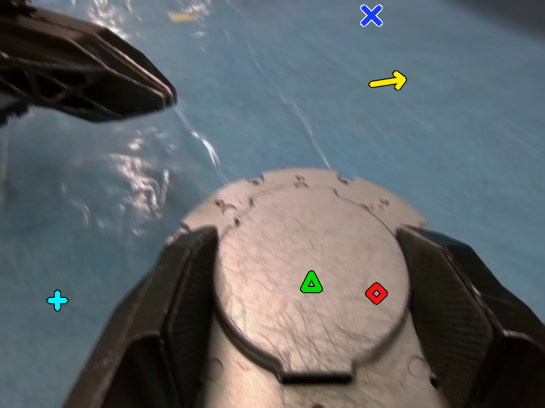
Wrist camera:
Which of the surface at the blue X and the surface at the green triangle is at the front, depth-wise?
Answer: The surface at the green triangle
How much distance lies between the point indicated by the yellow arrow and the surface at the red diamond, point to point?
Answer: Roughly 22.1 cm
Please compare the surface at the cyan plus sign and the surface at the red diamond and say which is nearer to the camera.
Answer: The surface at the red diamond
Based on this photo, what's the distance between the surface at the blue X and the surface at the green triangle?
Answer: Roughly 34.1 cm
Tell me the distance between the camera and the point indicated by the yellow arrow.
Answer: Roughly 25.6 cm
